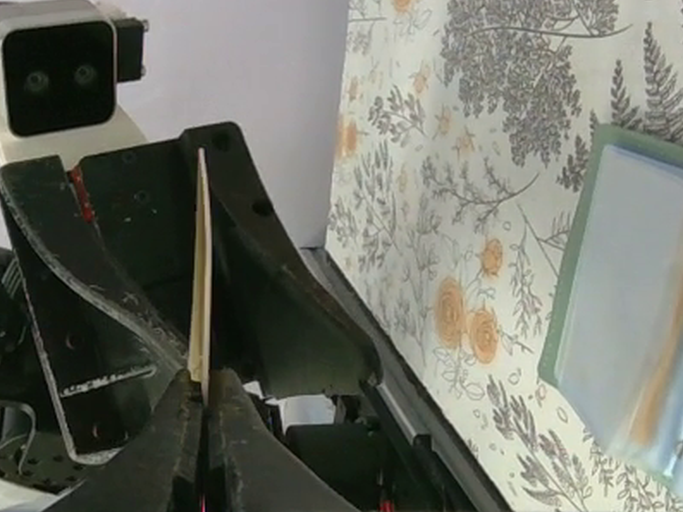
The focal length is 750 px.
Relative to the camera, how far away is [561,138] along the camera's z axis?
32.3 centimetres

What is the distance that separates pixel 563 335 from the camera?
0.306 m

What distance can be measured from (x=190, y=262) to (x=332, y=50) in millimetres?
483

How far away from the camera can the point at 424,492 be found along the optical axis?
43.2 centimetres

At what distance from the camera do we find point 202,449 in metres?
0.101

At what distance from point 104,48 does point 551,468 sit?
0.246 m

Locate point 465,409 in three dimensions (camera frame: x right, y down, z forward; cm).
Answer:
(6.3, 8.1, 40.2)

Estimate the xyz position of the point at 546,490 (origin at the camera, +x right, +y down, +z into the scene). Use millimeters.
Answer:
(85, 100, 329)

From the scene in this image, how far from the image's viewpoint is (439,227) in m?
0.437

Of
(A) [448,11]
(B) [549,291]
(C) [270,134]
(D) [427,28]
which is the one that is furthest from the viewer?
(C) [270,134]

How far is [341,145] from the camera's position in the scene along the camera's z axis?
24.65 inches

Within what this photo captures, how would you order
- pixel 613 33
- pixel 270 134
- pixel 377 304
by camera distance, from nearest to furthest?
1. pixel 613 33
2. pixel 377 304
3. pixel 270 134

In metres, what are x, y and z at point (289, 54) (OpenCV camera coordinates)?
(-0.050, -0.184, 0.693)

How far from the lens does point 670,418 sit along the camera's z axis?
0.806 feet

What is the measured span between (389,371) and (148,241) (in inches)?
11.24

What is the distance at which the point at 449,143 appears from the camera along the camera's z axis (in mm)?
426

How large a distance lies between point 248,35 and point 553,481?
0.490 m

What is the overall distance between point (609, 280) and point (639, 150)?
4.5 centimetres

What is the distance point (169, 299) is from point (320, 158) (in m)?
0.497

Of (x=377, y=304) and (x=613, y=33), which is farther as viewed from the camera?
(x=377, y=304)

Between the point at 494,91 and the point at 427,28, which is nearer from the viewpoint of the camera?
the point at 494,91

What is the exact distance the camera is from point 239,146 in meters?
0.269
